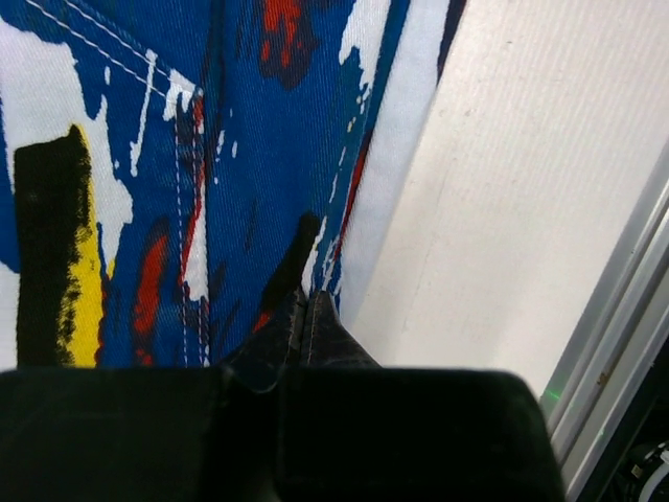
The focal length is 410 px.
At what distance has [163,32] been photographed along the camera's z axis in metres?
0.13

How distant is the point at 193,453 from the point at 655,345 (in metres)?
0.27

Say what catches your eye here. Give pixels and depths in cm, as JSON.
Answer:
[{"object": "metal rail", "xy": [617, 345], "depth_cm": 22.4}, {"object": "trousers", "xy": [239, 156], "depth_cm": 14.7}]

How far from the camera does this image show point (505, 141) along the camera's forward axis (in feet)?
0.56

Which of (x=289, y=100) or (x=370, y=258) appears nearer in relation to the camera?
(x=289, y=100)

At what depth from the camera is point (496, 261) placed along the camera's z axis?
18.8cm

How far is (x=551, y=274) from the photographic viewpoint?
0.20m

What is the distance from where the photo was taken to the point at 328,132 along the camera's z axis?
15.0cm

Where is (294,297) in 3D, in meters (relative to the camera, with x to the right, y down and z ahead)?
(-0.011, 0.014, 0.134)

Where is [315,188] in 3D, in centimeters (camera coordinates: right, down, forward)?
(-0.4, -2.5, 15.7)

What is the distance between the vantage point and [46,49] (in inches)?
4.64

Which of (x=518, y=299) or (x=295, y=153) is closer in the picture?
(x=295, y=153)

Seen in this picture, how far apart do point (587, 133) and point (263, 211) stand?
0.14 meters

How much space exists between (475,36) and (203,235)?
0.419 feet

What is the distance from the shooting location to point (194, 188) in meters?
0.15

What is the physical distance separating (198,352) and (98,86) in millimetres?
103

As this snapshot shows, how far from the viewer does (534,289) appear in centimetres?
19.6

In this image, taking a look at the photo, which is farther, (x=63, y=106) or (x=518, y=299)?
(x=518, y=299)
